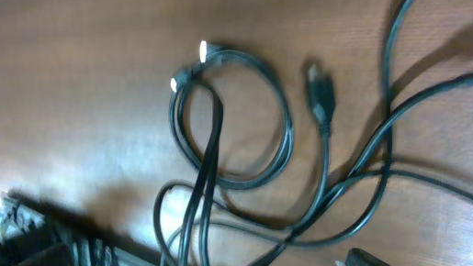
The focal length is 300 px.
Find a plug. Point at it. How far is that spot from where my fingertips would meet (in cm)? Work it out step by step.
Where the fingertips would meet: at (209, 261), depth ~ 9.5 cm
Plug: at (320, 83), depth ~ 23.1 cm
Ahead = object depth - fingertip depth = 23.1 - 9.5 = 13.6 cm
Right of the fingertips ~ 8.6 cm
Down from the fingertips ~ -8.8 cm
Total distance = sqrt(ahead**2 + right**2 + down**2) = sqrt(13.6**2 + 8.6**2 + (-8.8)**2) = 18.3 cm
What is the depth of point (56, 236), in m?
0.454
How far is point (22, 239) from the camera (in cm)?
42.5
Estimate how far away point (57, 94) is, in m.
0.449
